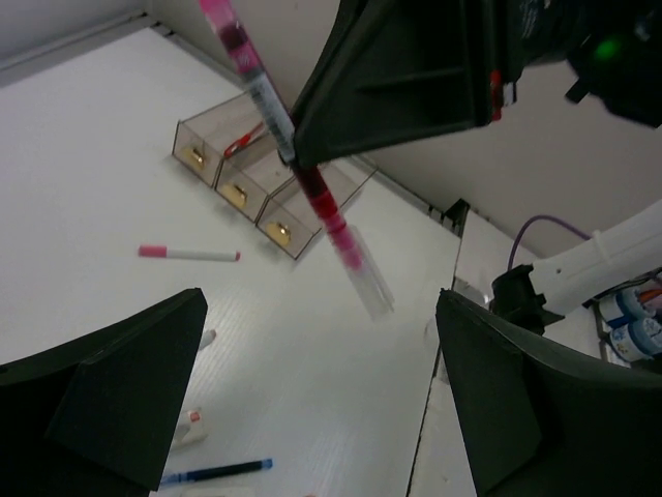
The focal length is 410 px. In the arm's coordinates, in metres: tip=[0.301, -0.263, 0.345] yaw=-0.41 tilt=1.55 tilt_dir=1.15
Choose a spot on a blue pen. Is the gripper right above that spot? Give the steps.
Blue pen: at (242, 468)
Going straight down, the gripper lands at: (196, 470)
Error right in the picture ≈ 0.045 m
Error up in the picture ≈ 0.004 m
Picture right, in the arm's axes = (cos(yaw), sin(yaw)) = (cos(-0.41), sin(-0.41)) = (0.917, -0.399)
Picture up, in the arm's axes = (-sin(yaw), cos(yaw)) = (0.399, 0.917)
Move = error right · picture right + error up · picture up = 0.045 · (0.917, -0.399) + 0.004 · (0.399, 0.917) = (0.043, -0.014) m
Target = tip + move = (0.301, -0.263) + (0.043, -0.014) = (0.344, -0.277) m
Length of the move = √(0.043² + (-0.014)²) = 0.045 m
Lined up (within 0.02 m)? 0.045 ≥ 0.02, so no
